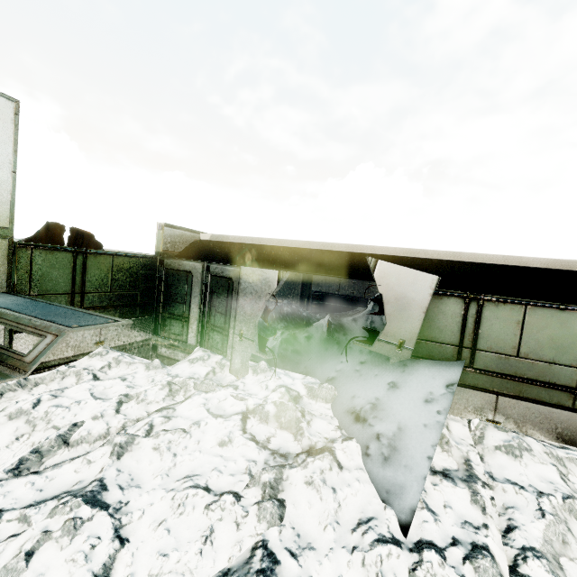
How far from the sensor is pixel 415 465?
13.4ft

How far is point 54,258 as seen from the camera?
632cm

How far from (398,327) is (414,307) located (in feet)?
1.68

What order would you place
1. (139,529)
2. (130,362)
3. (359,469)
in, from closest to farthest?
(139,529), (359,469), (130,362)

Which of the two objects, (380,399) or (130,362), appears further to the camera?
(130,362)

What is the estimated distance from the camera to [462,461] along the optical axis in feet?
15.0

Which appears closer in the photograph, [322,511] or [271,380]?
[322,511]

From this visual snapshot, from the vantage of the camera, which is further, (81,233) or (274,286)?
(81,233)

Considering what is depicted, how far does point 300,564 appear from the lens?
2994 mm

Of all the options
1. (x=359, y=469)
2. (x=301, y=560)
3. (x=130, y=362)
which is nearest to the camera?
(x=301, y=560)

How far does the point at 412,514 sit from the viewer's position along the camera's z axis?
3529 millimetres

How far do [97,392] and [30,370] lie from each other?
2.77m

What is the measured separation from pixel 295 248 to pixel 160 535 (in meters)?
6.46

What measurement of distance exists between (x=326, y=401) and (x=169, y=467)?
311cm

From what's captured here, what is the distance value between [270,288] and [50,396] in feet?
15.1

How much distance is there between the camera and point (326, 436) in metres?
4.98

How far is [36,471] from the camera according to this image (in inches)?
161

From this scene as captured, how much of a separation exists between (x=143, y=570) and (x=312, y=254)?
6460 millimetres

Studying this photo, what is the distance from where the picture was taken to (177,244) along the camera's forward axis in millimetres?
9547

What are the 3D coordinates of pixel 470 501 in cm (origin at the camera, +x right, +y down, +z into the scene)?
(242, 284, 384)

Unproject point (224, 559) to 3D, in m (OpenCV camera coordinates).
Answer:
(-0.67, 2.84, 3.03)

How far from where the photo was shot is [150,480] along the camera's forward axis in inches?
154

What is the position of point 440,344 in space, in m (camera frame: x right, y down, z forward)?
(3.07, 1.14, 5.83)
